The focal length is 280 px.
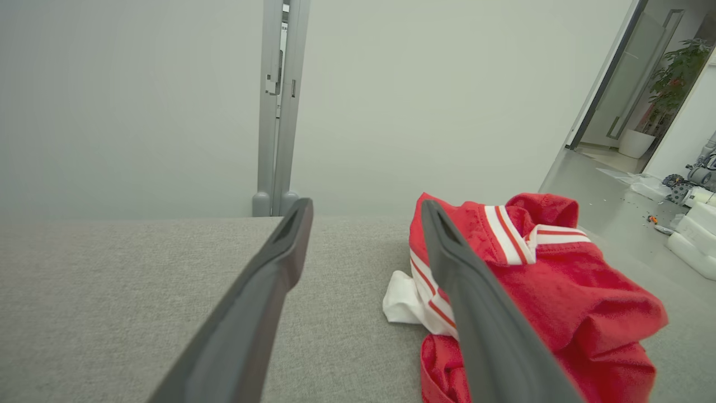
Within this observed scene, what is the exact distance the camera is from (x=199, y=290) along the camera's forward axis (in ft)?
0.72

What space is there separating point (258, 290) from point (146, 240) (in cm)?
27.3

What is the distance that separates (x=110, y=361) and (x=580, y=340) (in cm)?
28.9

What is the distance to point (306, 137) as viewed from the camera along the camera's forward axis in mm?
620

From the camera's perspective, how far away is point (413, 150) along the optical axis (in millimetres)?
739

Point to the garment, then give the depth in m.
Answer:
[547, 285], 0.173 m

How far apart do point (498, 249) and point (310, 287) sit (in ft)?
0.52

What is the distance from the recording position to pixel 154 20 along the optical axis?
0.43m

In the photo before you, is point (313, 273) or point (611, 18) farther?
point (611, 18)

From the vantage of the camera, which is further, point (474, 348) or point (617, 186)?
point (617, 186)

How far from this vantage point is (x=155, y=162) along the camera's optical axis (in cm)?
53.4

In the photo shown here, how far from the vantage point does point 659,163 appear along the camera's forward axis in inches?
111.06

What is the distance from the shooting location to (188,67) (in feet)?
1.58

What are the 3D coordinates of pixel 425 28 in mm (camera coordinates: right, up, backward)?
(152, 366, -600)

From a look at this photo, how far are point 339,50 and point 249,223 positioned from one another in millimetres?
409

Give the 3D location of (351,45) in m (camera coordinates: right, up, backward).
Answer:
(-0.012, 0.304, -0.561)

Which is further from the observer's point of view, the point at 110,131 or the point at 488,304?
the point at 110,131

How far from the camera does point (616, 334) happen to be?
15.1 centimetres
